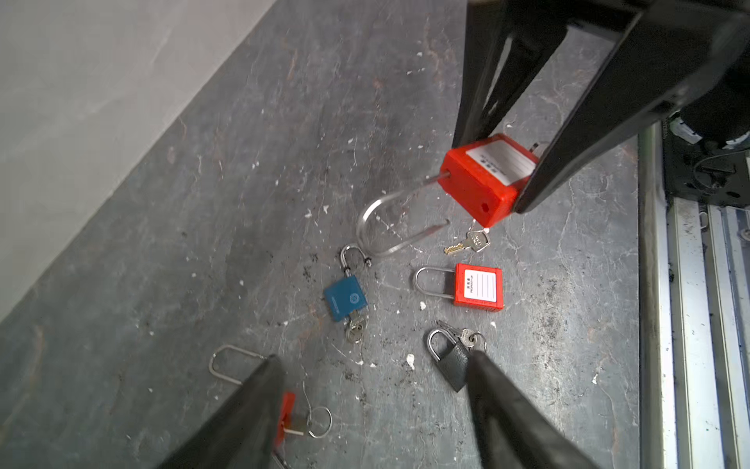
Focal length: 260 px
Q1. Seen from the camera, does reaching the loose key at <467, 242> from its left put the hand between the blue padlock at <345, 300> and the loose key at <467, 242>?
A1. Yes.

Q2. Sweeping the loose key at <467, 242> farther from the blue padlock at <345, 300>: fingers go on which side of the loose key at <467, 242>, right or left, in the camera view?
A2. Left.

